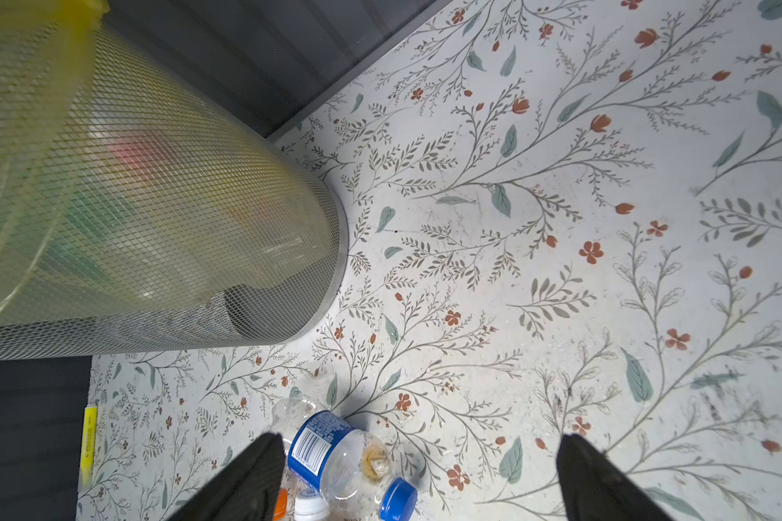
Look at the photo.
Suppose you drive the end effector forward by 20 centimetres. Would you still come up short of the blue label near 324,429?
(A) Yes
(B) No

(B)

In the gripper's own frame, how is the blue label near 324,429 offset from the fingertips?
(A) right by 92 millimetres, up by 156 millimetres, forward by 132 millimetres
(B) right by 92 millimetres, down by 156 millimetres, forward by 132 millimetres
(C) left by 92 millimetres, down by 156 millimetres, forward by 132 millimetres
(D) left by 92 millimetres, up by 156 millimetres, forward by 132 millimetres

(C)

